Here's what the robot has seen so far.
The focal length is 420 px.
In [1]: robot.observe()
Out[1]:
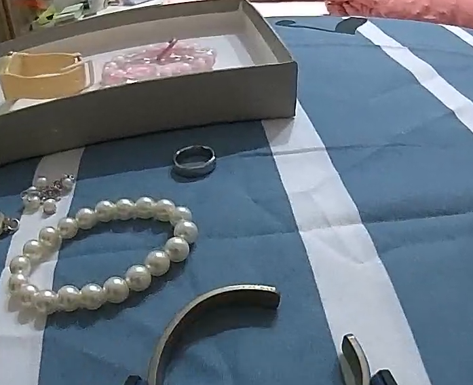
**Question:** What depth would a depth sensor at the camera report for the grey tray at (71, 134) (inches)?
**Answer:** Approximately 9.0 inches.

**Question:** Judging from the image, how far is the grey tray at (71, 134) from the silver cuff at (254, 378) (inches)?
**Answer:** Approximately 6.9 inches.

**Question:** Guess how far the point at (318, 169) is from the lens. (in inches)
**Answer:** Approximately 8.0 inches.

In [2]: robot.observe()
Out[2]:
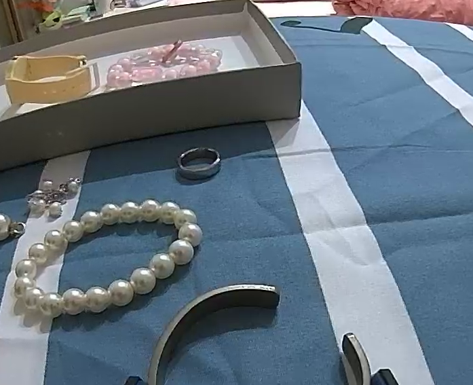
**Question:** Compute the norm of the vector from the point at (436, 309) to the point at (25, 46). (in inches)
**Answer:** Approximately 16.7 inches.

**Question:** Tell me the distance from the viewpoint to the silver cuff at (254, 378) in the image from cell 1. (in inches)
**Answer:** Approximately 4.7 inches.

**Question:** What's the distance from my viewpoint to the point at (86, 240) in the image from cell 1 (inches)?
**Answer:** Approximately 6.8 inches.

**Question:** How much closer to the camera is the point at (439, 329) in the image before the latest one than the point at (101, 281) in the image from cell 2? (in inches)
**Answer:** 1.2 inches.

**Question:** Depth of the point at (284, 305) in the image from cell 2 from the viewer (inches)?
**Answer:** Approximately 5.6 inches.

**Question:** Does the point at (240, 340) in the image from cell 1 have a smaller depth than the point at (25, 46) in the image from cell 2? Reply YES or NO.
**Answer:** YES.

